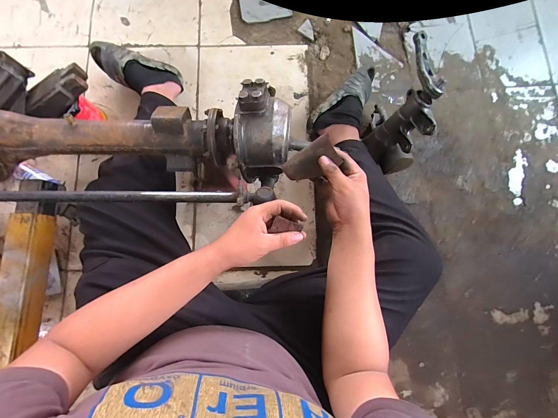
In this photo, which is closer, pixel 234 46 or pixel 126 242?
pixel 126 242

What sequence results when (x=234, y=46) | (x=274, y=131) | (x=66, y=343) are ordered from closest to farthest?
(x=66, y=343)
(x=274, y=131)
(x=234, y=46)

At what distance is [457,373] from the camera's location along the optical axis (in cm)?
75.0

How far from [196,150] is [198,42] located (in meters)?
0.579

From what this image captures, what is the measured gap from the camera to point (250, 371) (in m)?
0.340

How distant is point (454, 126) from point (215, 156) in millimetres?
766

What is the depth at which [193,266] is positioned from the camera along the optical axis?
380mm

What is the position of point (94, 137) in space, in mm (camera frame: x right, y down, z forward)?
(-387, -151, 553)

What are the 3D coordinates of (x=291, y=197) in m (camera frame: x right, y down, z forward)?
(0.040, -0.039, 0.867)

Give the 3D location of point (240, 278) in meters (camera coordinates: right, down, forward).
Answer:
(-0.122, 0.220, 0.830)

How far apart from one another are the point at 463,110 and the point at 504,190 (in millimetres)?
286

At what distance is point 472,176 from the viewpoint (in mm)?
833

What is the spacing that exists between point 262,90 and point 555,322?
101.5 centimetres

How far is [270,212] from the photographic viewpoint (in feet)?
1.307

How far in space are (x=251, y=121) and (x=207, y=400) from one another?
1.425 feet

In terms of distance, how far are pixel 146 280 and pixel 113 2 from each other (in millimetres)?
1047

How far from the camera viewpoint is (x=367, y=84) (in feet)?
2.531

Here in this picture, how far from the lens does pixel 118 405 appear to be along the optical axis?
0.239m

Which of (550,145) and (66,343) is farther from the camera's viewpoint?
(550,145)

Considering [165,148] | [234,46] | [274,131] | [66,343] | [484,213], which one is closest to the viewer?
[66,343]

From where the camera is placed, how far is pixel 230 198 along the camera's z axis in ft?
1.681

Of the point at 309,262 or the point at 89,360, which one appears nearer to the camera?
the point at 89,360

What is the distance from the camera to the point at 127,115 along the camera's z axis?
2.901 ft
